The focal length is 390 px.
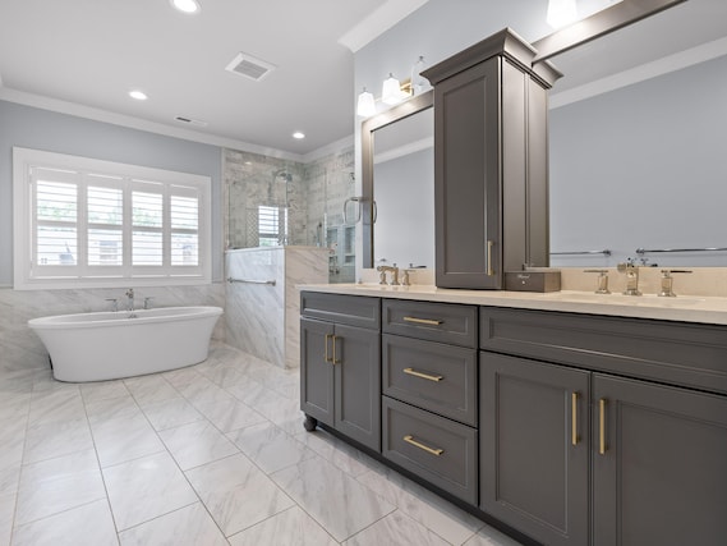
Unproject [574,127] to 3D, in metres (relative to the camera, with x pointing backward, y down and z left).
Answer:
(-1.71, -0.65, -0.95)

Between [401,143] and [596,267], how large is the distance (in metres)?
1.49

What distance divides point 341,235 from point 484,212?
230 centimetres

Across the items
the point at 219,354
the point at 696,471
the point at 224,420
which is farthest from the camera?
the point at 219,354

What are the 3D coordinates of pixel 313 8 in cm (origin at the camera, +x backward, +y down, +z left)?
(-262, -178, 33)

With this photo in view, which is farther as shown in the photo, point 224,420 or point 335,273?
point 335,273

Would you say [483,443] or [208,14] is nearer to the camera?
[483,443]

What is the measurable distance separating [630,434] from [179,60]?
386 centimetres

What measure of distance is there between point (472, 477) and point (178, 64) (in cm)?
372

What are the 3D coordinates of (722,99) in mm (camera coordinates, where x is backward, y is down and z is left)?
(-1296, -602, -1245)

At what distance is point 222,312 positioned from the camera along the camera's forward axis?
472 centimetres

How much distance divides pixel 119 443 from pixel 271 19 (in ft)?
9.47

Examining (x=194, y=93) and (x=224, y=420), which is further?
(x=194, y=93)

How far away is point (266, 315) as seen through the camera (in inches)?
166

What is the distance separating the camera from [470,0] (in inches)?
85.6

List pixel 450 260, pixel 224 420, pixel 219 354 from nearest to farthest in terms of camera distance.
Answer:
pixel 450 260
pixel 224 420
pixel 219 354

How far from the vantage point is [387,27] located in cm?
271

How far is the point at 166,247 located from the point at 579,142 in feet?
14.9

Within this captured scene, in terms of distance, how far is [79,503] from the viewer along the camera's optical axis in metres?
1.71

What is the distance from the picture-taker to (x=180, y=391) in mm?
3217

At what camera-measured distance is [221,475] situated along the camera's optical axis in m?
1.91

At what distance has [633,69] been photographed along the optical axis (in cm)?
151

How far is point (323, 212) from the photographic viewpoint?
535cm
